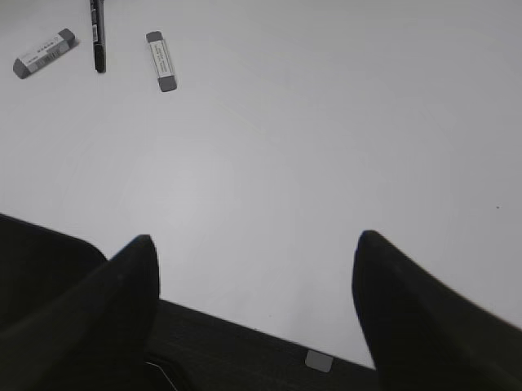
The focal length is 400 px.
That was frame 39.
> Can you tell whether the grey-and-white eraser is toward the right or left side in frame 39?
left
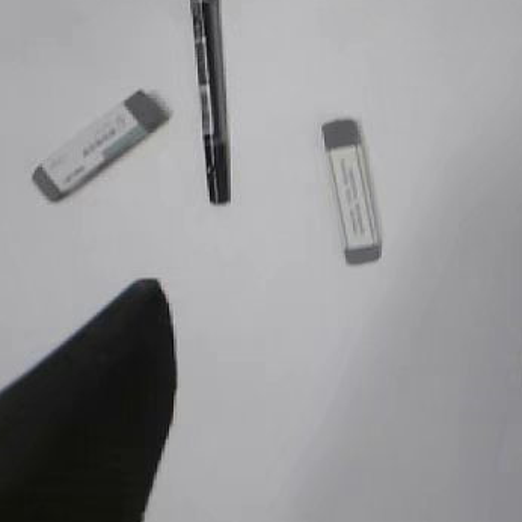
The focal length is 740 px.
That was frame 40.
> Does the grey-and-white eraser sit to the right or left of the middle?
right
